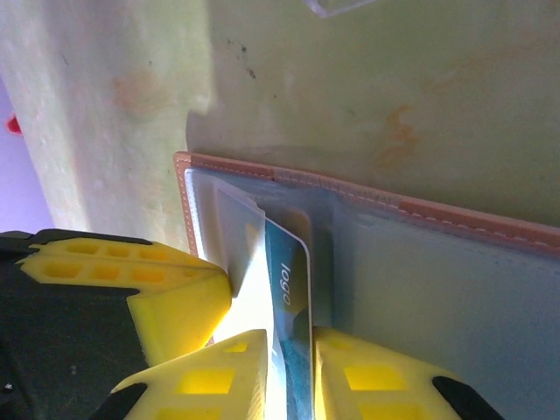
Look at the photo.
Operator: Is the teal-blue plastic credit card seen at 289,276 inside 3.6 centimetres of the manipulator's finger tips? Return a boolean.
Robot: True
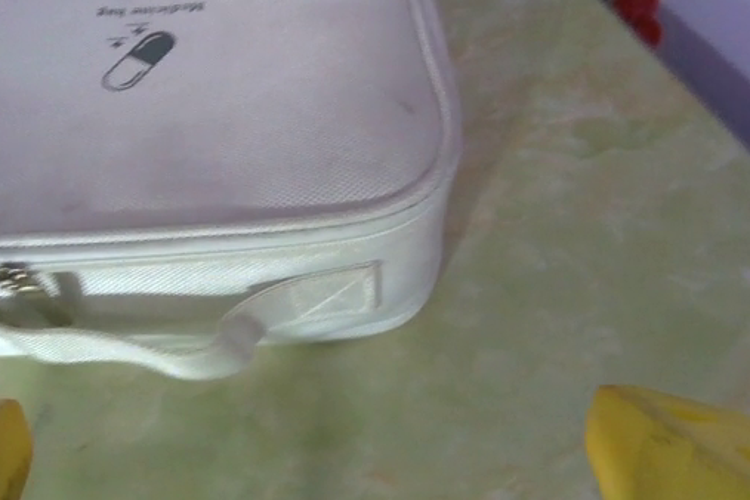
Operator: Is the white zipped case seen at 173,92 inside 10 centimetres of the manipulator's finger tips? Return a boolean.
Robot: False
